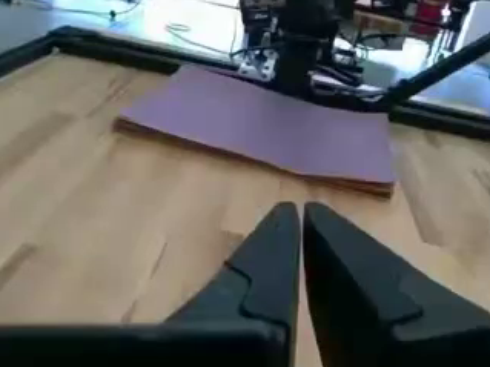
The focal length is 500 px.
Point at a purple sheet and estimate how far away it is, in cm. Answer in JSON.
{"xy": [324, 143], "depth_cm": 59.9}
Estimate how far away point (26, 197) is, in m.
0.396
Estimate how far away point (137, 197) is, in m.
0.424
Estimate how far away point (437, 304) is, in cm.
6.3
